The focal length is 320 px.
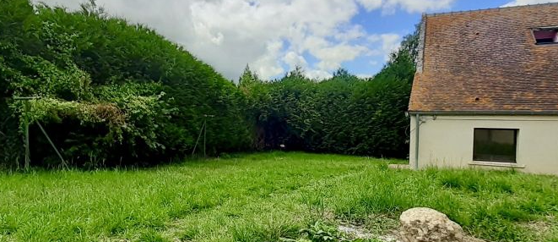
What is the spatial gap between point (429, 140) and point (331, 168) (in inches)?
126

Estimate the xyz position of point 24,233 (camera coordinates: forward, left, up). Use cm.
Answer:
(304, 245, -107)

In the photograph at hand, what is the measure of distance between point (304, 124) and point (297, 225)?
44.5 feet

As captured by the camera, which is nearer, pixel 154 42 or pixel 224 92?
pixel 154 42

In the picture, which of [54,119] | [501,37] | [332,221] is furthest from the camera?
[501,37]

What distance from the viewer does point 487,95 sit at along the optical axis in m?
9.56

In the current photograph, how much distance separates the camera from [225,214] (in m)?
4.17

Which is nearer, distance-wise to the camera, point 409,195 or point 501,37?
point 409,195

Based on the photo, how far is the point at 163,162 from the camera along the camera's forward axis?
1000 centimetres

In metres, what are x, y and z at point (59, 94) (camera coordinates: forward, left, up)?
(7.42, 5.18, 0.63)

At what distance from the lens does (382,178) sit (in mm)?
6313

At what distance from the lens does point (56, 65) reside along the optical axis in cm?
746

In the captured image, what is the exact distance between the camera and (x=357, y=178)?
6.49 meters

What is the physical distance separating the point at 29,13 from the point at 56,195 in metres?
4.84

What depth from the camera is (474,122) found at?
369 inches

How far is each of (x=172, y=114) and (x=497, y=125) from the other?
9.51 meters

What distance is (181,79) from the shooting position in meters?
10.4

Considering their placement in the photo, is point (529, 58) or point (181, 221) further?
point (529, 58)

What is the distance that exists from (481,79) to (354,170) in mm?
5148

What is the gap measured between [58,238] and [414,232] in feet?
11.6

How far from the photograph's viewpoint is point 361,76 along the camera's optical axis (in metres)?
19.6

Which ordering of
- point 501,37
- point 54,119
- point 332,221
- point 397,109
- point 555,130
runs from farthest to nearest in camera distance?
point 397,109 > point 501,37 > point 555,130 > point 54,119 > point 332,221

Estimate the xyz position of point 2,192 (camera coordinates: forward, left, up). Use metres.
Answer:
(4.74, 4.15, -1.07)
